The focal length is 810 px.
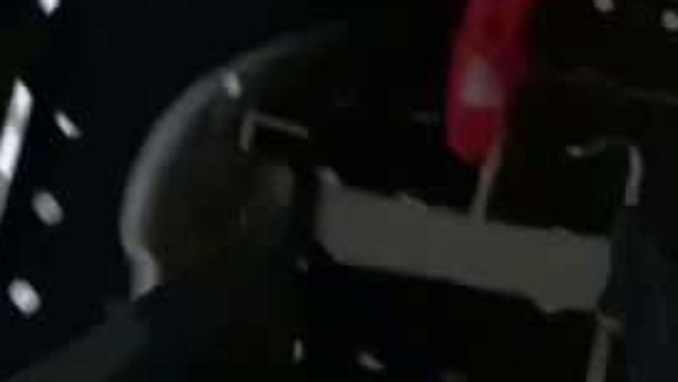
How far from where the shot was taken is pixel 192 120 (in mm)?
302

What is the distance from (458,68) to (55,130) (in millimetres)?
149

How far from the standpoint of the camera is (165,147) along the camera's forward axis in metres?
0.302

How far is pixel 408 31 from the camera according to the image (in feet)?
1.017

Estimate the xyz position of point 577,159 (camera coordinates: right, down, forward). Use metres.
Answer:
(0.096, -0.013, 0.317)

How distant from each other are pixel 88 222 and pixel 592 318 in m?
0.198

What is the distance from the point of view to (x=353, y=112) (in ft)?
1.016

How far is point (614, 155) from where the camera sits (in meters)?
0.319

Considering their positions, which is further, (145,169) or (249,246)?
(145,169)

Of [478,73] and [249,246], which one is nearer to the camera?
[249,246]

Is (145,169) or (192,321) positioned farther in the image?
(145,169)

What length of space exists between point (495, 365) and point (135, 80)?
0.578 feet

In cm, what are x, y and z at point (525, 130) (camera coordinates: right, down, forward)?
(7.4, -2.4, 31.2)

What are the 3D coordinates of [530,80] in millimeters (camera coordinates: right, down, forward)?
(76, -44, 312)

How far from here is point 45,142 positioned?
299 mm

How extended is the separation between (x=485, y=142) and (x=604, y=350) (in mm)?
101

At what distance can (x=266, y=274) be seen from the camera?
0.273ft

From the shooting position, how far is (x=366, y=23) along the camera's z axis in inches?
12.14

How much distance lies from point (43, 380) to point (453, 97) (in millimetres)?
245

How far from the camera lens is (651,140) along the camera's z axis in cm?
32.1
